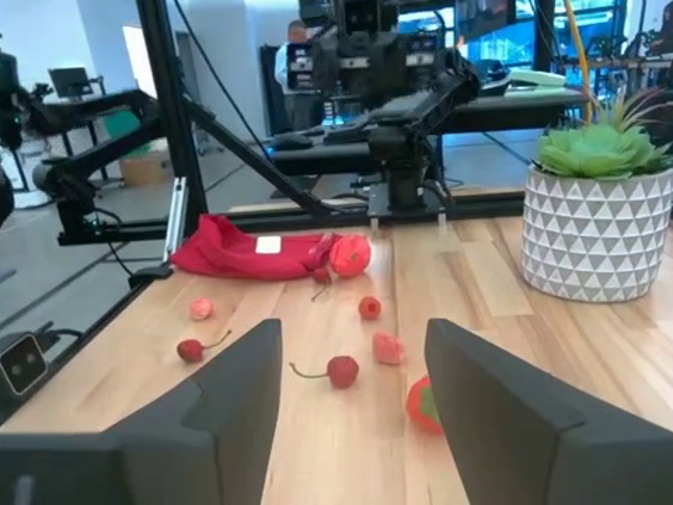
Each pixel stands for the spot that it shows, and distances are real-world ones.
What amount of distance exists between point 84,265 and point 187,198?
274.2cm

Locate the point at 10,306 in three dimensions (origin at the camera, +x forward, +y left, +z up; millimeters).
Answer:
(2526, 1882, -312)

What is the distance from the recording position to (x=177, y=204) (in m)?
0.74

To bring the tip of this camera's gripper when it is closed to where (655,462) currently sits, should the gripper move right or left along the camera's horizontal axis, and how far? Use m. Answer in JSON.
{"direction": "right", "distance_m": 0.026}

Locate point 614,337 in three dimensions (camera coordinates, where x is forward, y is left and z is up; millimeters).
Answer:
(409, -245, -75)

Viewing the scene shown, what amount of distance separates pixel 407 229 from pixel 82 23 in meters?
3.37

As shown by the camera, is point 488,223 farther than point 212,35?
No

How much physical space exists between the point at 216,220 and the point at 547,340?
1.571ft

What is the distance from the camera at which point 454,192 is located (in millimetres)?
817

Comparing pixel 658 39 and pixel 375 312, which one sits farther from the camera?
pixel 658 39

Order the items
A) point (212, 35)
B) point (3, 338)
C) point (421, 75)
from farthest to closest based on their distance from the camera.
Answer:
1. point (212, 35)
2. point (421, 75)
3. point (3, 338)

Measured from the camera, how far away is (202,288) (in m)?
0.59

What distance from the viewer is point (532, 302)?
0.48 meters

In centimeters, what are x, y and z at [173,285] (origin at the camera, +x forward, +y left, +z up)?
(61.3, 22.4, -4.5)

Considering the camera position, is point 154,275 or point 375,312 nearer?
point 375,312

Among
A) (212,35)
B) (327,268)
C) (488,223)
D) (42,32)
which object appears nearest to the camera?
(327,268)

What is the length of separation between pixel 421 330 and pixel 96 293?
2601 millimetres

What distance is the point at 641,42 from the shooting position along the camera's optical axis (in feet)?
11.54

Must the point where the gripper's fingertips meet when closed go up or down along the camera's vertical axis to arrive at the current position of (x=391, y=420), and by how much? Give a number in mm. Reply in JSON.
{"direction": "down", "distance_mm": 105}

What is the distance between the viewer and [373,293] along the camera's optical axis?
53.4cm

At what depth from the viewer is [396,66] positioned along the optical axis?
1.746ft

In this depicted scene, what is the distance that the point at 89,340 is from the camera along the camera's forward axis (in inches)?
19.44

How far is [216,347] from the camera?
456mm

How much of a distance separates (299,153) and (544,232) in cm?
76.9

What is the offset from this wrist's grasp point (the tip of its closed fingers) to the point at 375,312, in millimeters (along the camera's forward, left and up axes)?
(364, -33, -43)

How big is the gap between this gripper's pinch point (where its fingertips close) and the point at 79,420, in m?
0.36
